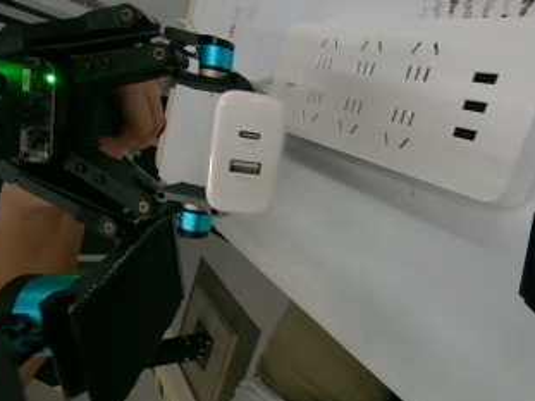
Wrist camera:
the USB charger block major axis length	4.6 cm
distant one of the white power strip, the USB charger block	The white power strip
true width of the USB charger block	2.5 cm
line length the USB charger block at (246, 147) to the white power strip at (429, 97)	11.4 cm
